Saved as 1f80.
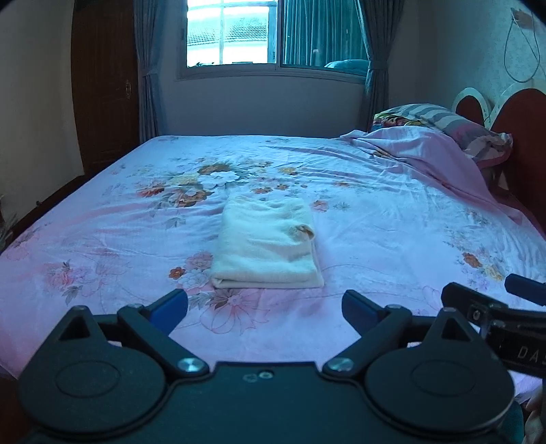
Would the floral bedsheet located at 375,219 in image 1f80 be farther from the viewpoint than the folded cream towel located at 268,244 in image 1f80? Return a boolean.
true

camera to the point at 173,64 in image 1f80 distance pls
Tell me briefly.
Around 1.774 meters.

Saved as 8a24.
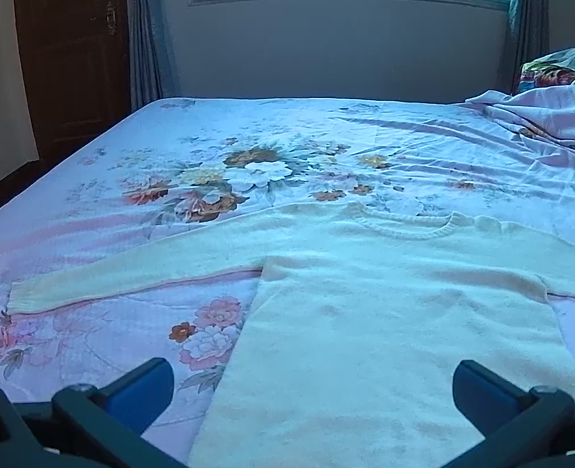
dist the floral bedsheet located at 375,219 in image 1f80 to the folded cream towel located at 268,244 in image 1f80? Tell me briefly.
Estimated: 0.327 meters.

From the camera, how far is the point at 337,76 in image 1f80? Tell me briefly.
It's 1.826 meters away.

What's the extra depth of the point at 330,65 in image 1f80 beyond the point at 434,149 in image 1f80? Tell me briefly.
Depth difference is 1.152 meters.

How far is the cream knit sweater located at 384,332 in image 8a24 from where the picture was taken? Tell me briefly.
0.460 meters.

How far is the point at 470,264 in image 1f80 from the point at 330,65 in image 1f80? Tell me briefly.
The distance is about 2.274 meters.

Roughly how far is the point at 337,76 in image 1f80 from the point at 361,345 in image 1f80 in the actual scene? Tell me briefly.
That's roughly 2.296 meters.

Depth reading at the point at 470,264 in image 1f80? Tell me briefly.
Looks like 0.468 meters.

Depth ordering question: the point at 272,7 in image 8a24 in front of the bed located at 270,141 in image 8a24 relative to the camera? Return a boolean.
false

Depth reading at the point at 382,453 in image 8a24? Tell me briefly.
0.324 meters, roughly.

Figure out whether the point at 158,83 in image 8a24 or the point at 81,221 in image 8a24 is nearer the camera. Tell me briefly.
The point at 81,221 in image 8a24 is nearer.

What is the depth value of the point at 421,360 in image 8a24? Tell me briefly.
Somewhere near 0.419 meters.

